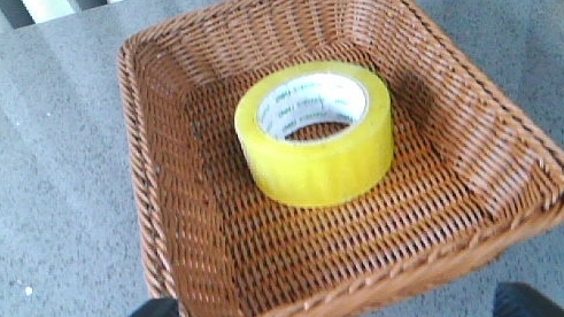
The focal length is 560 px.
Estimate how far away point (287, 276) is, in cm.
35.6
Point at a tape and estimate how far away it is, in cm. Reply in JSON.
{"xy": [329, 170], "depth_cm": 36.9}
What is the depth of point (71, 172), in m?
0.48
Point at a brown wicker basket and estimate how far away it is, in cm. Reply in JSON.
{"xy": [262, 271], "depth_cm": 36.2}
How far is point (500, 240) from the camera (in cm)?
28.9
